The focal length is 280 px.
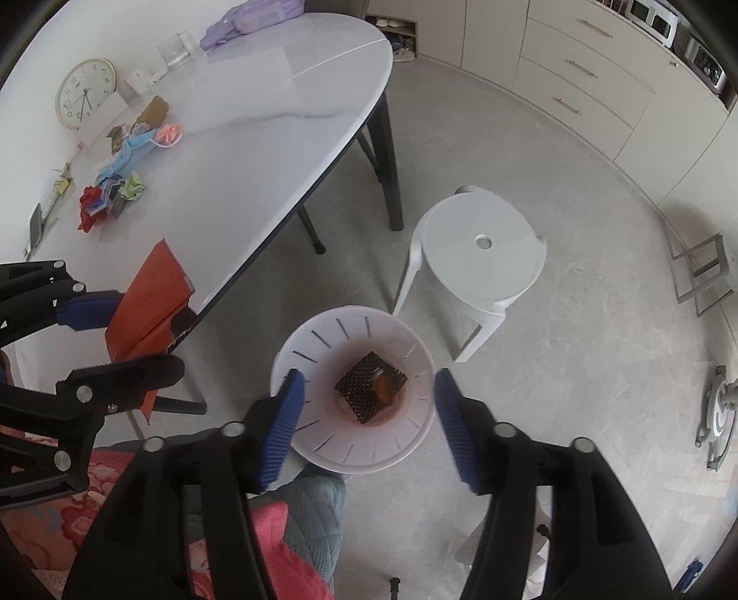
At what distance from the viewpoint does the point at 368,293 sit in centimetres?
101.6

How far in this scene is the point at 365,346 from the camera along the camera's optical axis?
1.898 ft

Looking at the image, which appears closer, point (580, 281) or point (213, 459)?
point (213, 459)

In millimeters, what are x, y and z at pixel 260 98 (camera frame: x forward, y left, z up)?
(316, 157, 304)

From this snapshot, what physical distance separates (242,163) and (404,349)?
1.256 feet

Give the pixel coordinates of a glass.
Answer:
(175, 48)

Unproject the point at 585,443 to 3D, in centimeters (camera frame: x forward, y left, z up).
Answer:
(6.1, -6.8, -4.3)

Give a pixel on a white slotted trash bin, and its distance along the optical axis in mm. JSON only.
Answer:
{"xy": [353, 391], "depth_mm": 582}

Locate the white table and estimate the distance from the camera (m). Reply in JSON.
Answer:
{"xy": [258, 139], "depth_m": 0.279}

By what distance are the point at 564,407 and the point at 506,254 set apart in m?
0.69

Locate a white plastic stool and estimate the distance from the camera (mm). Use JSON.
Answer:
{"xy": [479, 262], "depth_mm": 548}

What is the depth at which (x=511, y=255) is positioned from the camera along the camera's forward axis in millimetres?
545

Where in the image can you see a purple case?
(250, 16)

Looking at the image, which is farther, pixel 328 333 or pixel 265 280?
pixel 265 280

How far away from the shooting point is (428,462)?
815 millimetres

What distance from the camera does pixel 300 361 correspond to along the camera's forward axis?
48.5cm

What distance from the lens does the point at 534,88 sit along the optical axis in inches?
45.00

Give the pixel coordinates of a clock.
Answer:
(86, 92)

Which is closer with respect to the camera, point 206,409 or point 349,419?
point 349,419

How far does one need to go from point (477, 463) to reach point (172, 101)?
2.436 feet

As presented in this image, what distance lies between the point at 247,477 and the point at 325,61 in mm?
527

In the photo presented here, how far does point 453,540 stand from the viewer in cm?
70.9

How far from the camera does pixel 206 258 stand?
23.4 cm
